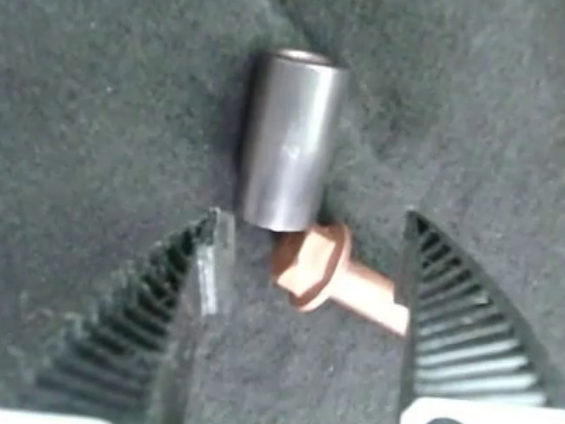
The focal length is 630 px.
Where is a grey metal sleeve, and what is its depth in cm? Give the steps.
Pixel: (294, 141)
Opposite edges: (245, 130), (331, 150)
Apparent span = √((331 - 245)² + (150 - 130)²) = 88 px
Actual span ≈ 2.0 cm
Distance from the camera = focal length · actual span / apparent span = 630 · 2.0 / 88 = 14.3 cm
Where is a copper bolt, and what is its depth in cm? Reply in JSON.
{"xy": [335, 281], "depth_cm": 14.7}
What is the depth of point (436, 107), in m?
0.152
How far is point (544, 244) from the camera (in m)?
0.162
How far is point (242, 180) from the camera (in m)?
0.147
